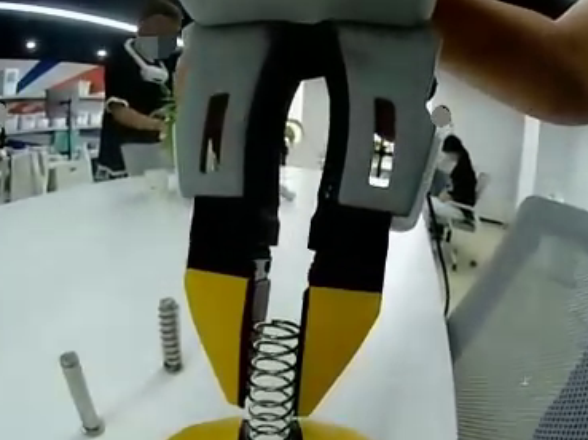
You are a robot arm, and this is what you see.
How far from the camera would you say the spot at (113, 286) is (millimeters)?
The camera is 344 millimeters from the spot at (113, 286).
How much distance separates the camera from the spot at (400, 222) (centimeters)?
It's about 9.3 centimeters away.
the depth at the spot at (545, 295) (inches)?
The camera is 8.9 inches from the spot at (545, 295).
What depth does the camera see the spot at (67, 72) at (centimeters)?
Its depth is about 367.9 centimeters.
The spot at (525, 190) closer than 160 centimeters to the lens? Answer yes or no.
No
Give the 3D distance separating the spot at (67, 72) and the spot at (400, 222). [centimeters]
approx 525.8 centimeters
